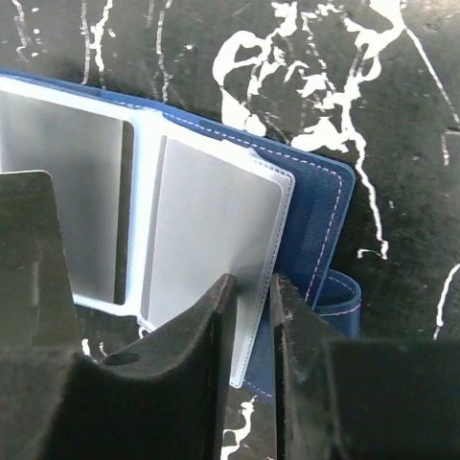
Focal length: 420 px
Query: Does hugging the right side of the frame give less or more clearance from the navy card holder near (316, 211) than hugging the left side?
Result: Less.
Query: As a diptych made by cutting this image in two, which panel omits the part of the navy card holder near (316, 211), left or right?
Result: Left.
